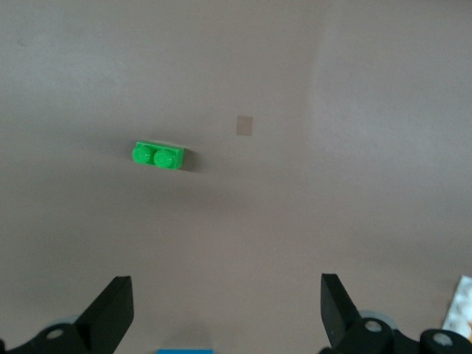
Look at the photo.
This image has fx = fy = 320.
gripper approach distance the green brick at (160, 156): 0.29m
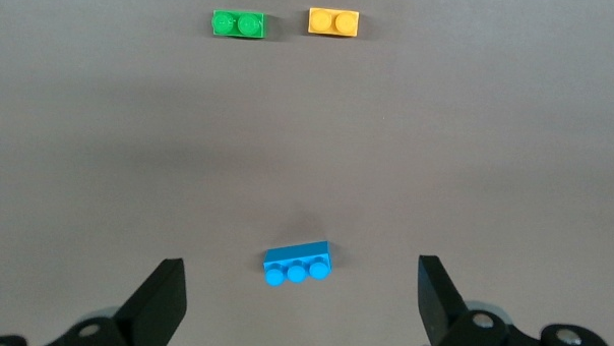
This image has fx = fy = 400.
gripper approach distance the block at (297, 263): 0.39m
